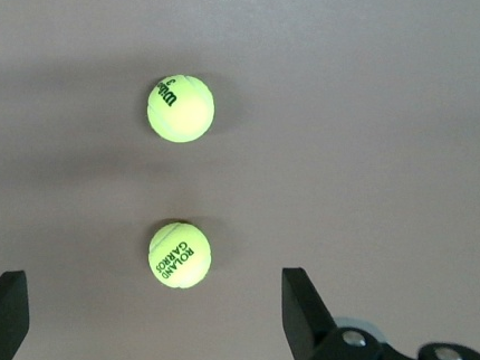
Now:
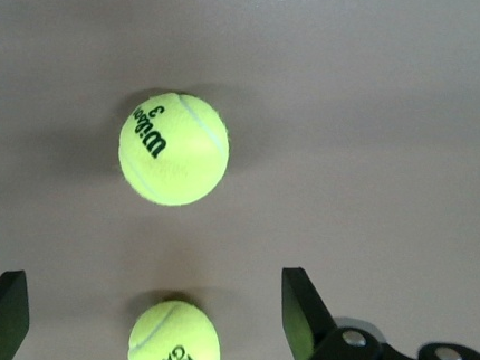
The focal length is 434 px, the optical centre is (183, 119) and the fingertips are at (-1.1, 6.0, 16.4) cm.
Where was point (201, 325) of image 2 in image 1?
[198, 234]
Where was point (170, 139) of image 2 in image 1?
[178, 95]
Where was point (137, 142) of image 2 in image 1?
[159, 99]
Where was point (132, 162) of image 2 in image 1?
[156, 110]
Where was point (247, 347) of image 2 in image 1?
[231, 263]
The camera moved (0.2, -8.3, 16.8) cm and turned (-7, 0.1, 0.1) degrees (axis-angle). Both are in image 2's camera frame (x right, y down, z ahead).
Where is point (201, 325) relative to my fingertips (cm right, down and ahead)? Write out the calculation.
In image 1: (198, 234)
Lens distortion: small
With the camera's turn undone = (198, 234) rotated by (7, -0.1, -0.1) degrees = (197, 179)
Shift in y = 179 - 325 = -146 px
Pixels from centre = 179 - 119 = 60 px
Depth = (focal length · move down - pixels from centre · move ahead) / shift = (434 · (-8.3) - 60 · 16.8) / (-146) = (-3602.2 - 1008) / (-146) = -4610.2 / (-146) = 31.6 cm
Right of the camera ≈ 1.3 cm
Down from the camera ≈ 15.2 cm
From the fingertips = (right, down, depth) - fingertips = (1.3, 15.2, 31.6) - (-1.1, 6.0, 16.4) = (2.4, 9.2, 15.2) cm
Would closing now pinch that exact spot? no
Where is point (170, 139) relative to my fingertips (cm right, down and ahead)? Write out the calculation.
In image 1: (178, 95)
Lens distortion: small
With the camera's turn undone = (178, 95) rotated by (7, -0.1, -0.1) degrees = (177, 41)
Shift in y = 41 - 139 = -98 px
Pixels from centre = 41 - 119 = -78 px
Depth = (focal length · move down - pixels from centre · move ahead) / shift = (434 · (-8.3) - (-78) · 16.8) / (-98) = (-3602.2 - (-1310.4)) / (-98) = -2291.8 / (-98) = 23.4 cm
Right of the camera = (x - centre x) · depth / focal length = (170 - 183) · 23.4 / 434 = -0.7 cm
Down from the camera = (y - centre y) · depth / focal length = (139 - 119) · 23.4 / 434 = 1.1 cm
From the fingertips = (right, down, depth) - fingertips = (-0.7, 1.1, 23.4) - (-1.1, 6.0, 16.4) = (0.4, -4.9, 7.0) cm
Would closing now pinch that exact spot? no
